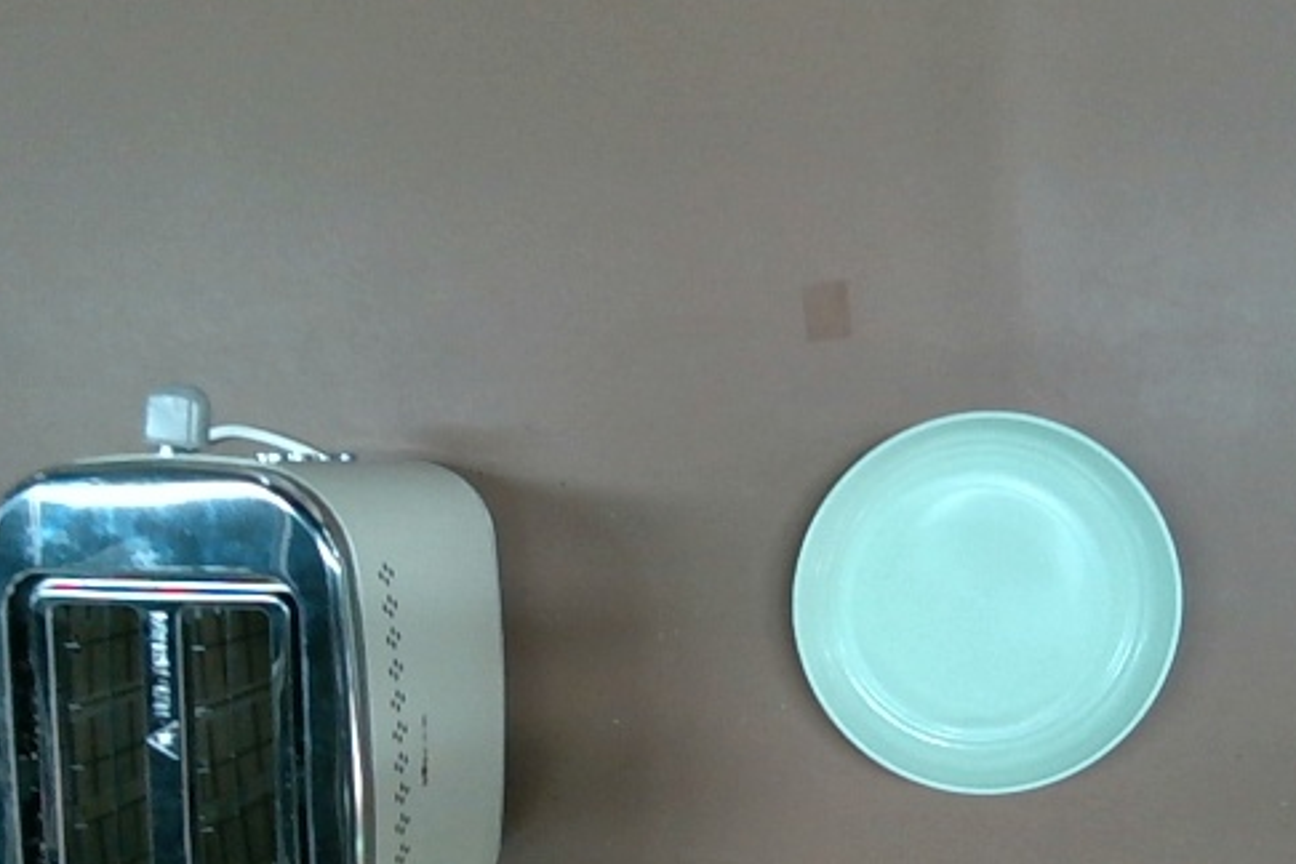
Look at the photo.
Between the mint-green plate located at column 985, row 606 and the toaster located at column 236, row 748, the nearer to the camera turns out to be the toaster.
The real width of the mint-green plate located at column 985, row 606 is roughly 20.0 centimetres.
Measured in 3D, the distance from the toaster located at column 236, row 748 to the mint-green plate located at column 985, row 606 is 35.6 centimetres.
